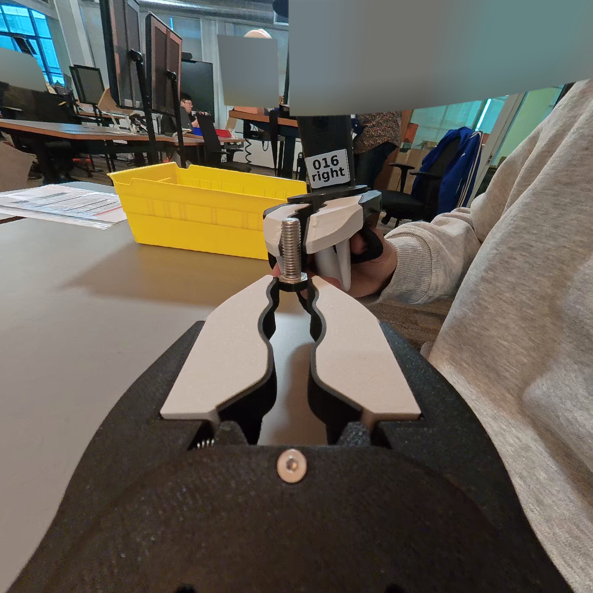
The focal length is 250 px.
Between the point at (209, 6) and the point at (355, 458), the one lying at greater depth is the point at (209, 6).
The camera's distance to the point at (139, 314) comes out to 0.269 meters.
The point at (360, 301) sits 0.296 meters from the camera.
For the point at (488, 323) versus the point at (131, 90), the deeper object is the point at (131, 90).
From the viewpoint of this photo, the point at (488, 368) is 0.186 meters away.
